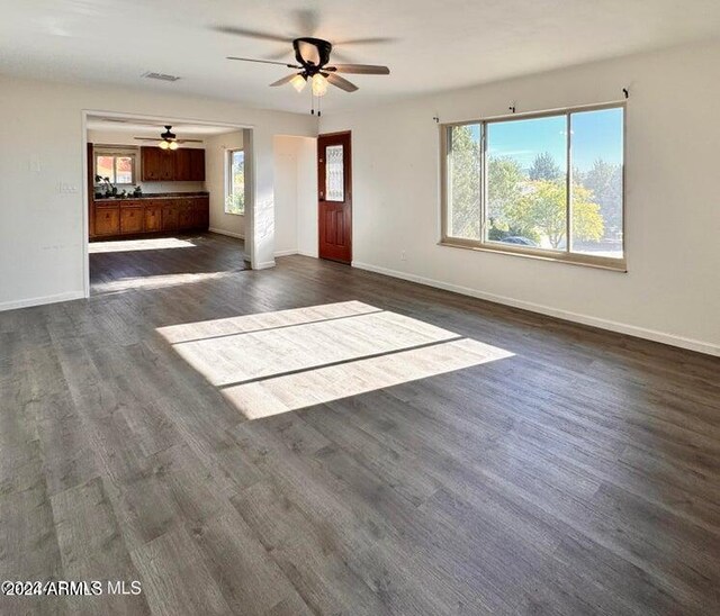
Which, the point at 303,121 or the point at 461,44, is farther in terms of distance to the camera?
the point at 303,121

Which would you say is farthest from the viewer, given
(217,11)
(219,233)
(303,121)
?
(219,233)

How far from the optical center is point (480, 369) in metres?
3.89

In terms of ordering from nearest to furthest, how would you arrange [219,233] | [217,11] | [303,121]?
[217,11]
[303,121]
[219,233]

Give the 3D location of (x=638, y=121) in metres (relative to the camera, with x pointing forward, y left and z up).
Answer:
(4.49, -2.50, 1.67)

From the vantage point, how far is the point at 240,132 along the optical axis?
37.0 feet

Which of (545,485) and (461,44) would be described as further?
(461,44)

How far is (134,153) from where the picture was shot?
12.6m

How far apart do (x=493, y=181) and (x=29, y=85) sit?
5.42 metres

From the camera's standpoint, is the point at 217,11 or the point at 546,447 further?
the point at 217,11

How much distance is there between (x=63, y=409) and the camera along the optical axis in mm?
3137

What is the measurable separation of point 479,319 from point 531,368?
1418 mm

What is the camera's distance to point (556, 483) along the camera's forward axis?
2383 mm

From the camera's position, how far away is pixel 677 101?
4.22m

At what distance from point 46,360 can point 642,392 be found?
14.8 feet

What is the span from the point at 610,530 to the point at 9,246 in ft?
20.8

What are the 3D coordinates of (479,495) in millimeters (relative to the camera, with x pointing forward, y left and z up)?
(2297, -550, -860)

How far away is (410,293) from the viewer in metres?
6.49

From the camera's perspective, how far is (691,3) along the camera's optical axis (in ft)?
10.7

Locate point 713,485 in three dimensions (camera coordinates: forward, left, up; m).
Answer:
(2.37, -1.67, -0.84)

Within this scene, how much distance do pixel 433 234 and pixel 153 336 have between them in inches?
151

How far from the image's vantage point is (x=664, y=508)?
7.19ft

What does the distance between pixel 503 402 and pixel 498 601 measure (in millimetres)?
1713
